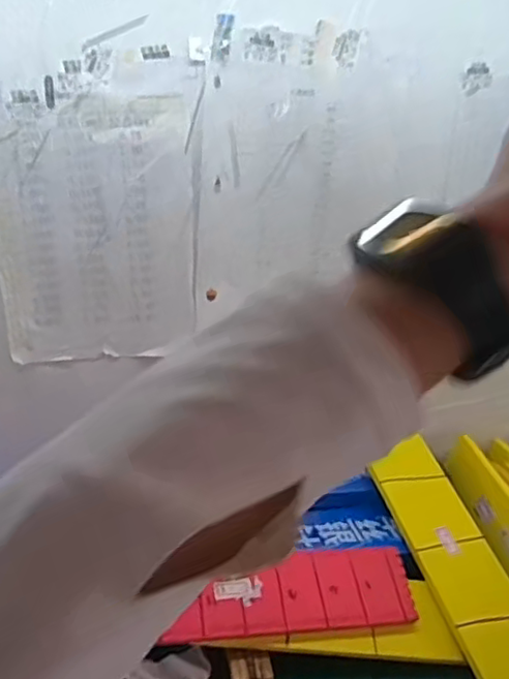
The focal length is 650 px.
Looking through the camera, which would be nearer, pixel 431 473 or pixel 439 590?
pixel 439 590

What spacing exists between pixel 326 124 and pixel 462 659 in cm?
56.3

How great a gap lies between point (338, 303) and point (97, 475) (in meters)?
0.080

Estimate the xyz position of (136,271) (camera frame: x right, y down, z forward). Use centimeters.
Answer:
(-13.1, -7.4, 71.4)

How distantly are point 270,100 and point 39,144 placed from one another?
239mm

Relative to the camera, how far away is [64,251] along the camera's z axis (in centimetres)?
69.5

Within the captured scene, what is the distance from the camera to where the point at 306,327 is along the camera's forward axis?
18.0 centimetres

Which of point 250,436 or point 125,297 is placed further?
point 125,297

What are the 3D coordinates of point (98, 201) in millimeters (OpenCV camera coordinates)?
(-163, -144, 685)

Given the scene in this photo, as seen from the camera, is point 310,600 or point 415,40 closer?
point 310,600

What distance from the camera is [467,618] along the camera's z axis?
0.640 metres

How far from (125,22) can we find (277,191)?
0.222 meters

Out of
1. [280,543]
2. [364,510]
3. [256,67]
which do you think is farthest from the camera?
[364,510]

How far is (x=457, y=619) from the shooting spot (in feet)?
2.100

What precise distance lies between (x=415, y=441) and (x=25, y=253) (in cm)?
51.2

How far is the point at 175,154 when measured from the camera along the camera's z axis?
0.683 m

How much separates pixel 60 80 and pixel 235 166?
0.629ft

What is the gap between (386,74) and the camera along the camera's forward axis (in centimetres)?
71.2

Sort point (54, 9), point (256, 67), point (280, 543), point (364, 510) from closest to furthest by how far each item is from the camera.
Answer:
point (280, 543)
point (54, 9)
point (256, 67)
point (364, 510)

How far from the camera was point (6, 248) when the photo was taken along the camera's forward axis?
2.235 ft

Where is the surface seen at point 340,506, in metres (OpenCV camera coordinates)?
(0.104, 0.203, 0.772)

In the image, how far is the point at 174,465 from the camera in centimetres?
16.0

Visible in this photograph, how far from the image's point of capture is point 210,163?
69.8 cm
